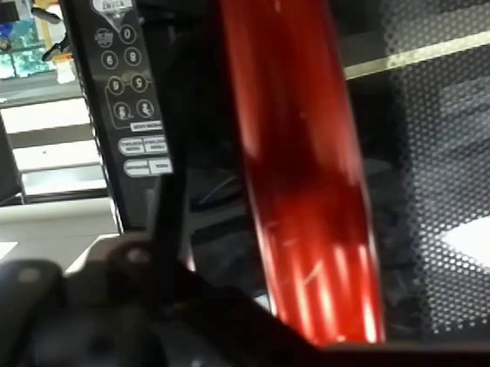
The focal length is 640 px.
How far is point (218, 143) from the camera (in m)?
0.172
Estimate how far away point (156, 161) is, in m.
0.382
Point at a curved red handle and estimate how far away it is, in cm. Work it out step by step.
Position in the image: (286, 54)
Edge pixels: (230, 85), (342, 67)
Apparent size = √((342 − 230)² + (85 − 67)²) = 113 px
Physical size ≈ 2.6 cm
Distance from the camera = focal length × physical size / apparent size = 640 × 2.6 / 113 = 14.7 cm
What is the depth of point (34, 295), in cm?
10.4
